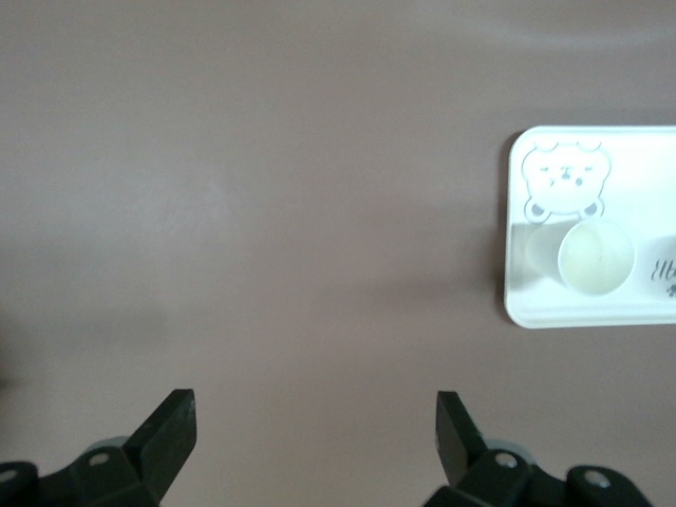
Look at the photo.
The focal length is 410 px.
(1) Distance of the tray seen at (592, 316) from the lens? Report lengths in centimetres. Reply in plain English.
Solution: From the viewpoint of this photo, the tray seen at (592, 316) is 47.1 centimetres away.
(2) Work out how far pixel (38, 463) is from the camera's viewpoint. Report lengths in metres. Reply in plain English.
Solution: The range from the camera to pixel (38, 463) is 0.459 metres.
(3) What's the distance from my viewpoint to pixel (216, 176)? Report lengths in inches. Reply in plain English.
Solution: From where the picture was taken, pixel (216, 176) is about 17.1 inches away.
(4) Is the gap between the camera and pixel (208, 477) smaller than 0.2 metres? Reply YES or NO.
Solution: NO
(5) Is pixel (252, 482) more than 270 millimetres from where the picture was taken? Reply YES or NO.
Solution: YES
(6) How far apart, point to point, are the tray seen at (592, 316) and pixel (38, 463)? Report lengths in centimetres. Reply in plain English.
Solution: Measured point to point, the tray seen at (592, 316) and pixel (38, 463) are 65.3 centimetres apart.
